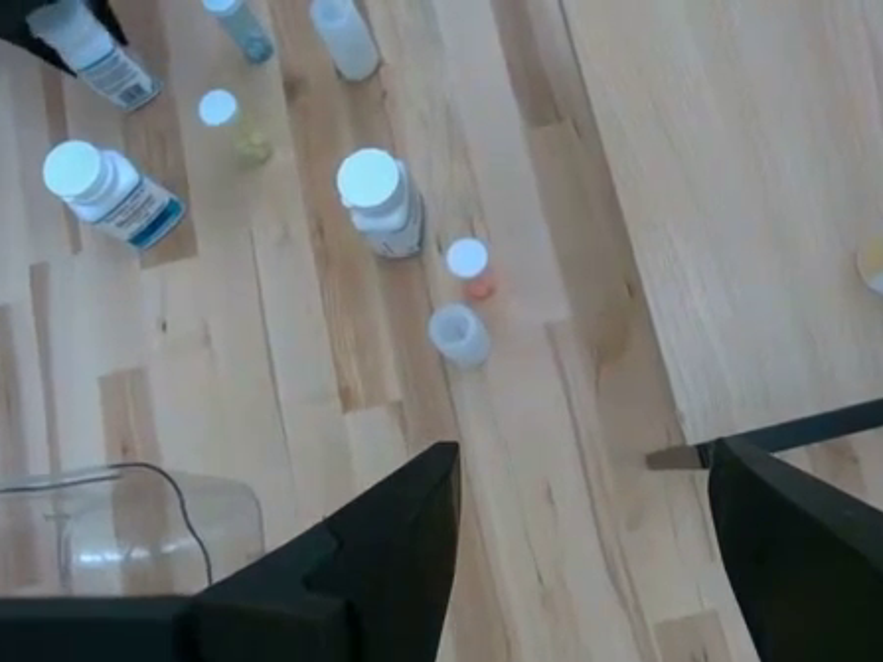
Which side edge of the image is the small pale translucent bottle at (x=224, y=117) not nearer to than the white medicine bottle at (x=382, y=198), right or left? right
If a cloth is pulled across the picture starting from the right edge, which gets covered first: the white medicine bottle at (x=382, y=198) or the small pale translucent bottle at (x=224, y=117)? the white medicine bottle
